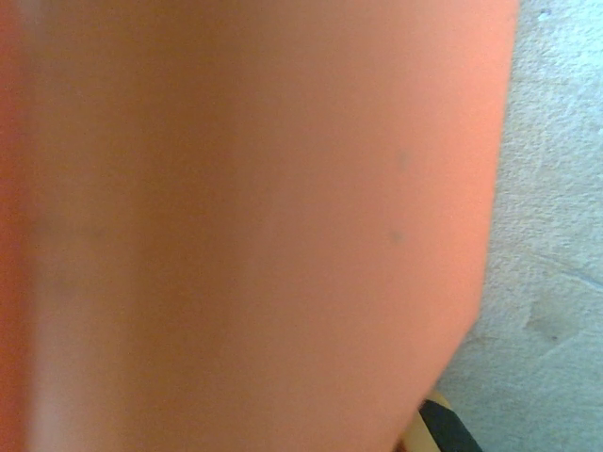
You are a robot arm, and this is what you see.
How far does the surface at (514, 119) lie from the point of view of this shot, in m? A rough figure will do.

0.06

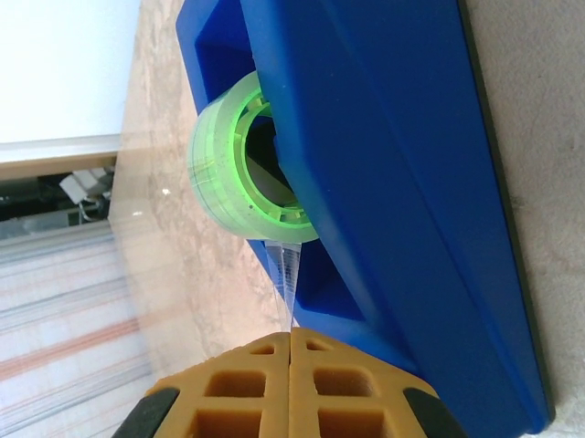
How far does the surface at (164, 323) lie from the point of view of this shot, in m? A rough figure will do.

0.58

